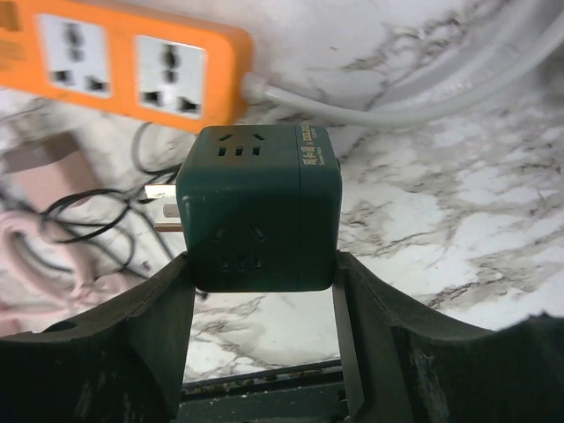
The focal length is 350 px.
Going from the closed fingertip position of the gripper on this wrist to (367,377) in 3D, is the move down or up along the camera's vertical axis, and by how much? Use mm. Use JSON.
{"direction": "down", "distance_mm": 23}

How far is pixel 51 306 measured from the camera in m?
0.333

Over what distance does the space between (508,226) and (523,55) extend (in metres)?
0.095

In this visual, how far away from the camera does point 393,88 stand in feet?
0.578

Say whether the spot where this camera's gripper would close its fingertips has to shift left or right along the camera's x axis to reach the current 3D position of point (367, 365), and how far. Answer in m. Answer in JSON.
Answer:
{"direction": "right", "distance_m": 0.027}

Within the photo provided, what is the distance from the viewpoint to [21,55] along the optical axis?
173mm

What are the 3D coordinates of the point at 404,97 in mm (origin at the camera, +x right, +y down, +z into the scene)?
(62, -60, 178)

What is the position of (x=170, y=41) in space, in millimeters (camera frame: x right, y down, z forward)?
(-52, -78, 156)

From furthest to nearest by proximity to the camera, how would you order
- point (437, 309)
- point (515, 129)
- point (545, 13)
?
1. point (437, 309)
2. point (515, 129)
3. point (545, 13)

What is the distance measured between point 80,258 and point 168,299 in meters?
0.225

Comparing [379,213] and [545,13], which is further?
[379,213]

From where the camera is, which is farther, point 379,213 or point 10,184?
point 10,184

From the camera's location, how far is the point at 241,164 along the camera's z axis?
0.119 meters

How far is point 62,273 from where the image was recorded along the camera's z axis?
0.303m

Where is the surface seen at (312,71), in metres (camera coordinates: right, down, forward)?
(0.014, -0.074, 0.180)

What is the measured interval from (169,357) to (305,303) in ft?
0.589

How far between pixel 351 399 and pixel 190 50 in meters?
0.155

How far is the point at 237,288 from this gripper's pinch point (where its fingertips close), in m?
0.020

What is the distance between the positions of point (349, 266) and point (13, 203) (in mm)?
283

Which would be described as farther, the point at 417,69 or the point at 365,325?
the point at 417,69

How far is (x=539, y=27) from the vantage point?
0.499 feet

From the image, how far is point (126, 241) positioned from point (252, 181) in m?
0.194

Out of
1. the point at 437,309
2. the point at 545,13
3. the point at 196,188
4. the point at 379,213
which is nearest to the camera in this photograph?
the point at 196,188

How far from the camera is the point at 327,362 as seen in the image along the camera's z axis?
29.5 cm

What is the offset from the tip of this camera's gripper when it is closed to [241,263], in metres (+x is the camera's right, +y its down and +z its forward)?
(-0.011, -0.001, -0.019)

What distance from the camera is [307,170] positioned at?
116 millimetres

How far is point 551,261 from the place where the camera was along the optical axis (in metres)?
0.207
